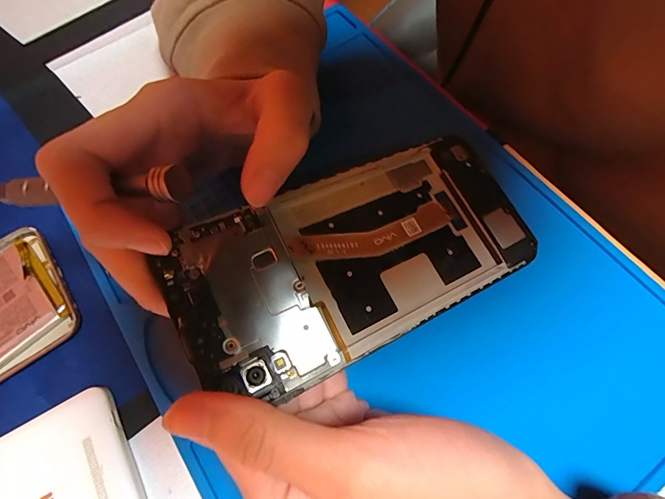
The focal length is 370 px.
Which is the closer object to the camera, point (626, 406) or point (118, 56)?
point (626, 406)

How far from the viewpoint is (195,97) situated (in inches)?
5.22

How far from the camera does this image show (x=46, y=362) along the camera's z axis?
182 millimetres

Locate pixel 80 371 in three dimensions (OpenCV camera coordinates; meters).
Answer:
(-0.124, 0.060, 0.181)

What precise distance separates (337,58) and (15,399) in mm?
264

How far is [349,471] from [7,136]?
29.4 centimetres

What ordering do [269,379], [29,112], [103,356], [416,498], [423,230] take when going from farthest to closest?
[29,112]
[103,356]
[423,230]
[269,379]
[416,498]

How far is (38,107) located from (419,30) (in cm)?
46.2

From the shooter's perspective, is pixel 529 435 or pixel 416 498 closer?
pixel 416 498

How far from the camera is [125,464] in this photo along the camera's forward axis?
16.0cm

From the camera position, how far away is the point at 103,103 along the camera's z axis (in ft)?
0.847

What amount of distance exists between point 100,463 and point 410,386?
14.0 cm

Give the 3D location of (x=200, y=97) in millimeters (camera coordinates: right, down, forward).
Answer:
(-48, -55, 134)

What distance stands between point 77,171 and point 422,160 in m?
0.136

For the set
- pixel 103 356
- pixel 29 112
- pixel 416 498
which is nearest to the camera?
pixel 416 498

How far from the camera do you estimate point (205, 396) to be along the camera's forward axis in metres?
0.110

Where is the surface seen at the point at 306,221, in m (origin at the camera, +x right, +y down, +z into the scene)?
(-0.010, -0.011, 0.149)

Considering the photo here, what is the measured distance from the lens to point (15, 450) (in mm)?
162

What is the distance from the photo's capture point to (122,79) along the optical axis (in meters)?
0.264

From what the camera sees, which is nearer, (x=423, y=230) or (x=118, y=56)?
(x=423, y=230)

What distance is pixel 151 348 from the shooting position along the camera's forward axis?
181mm

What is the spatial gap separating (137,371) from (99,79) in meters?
0.206

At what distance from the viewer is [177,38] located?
20.7 centimetres
